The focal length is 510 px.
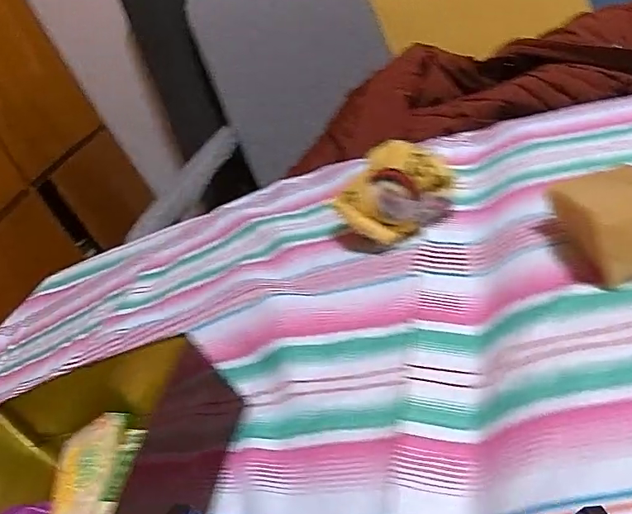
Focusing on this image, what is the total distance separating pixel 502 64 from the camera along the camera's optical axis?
0.536 meters

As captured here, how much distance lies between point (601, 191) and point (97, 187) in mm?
1364

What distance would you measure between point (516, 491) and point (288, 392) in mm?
129

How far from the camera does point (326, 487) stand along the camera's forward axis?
192 mm

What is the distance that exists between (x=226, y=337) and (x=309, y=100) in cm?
75.9

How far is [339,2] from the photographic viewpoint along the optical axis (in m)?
0.894

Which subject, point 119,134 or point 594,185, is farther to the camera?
point 119,134

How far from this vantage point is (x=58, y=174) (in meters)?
1.211

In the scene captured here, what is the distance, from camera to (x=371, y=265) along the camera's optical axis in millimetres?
310

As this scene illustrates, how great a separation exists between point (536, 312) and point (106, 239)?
1.296 m

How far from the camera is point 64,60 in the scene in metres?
1.329

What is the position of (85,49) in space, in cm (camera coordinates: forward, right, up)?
(130.8, -68.3, 63.9)

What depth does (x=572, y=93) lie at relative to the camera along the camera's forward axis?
0.464 meters

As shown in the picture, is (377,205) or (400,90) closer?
(377,205)

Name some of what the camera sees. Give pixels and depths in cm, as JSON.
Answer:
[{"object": "loose sponge", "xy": [629, 225], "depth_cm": 18.3}]

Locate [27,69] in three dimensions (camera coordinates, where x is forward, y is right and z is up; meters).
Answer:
(1.185, -0.801, 0.561)

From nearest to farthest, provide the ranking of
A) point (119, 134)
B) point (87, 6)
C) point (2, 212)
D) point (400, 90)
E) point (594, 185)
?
point (594, 185), point (400, 90), point (2, 212), point (87, 6), point (119, 134)

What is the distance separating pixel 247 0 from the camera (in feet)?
3.161
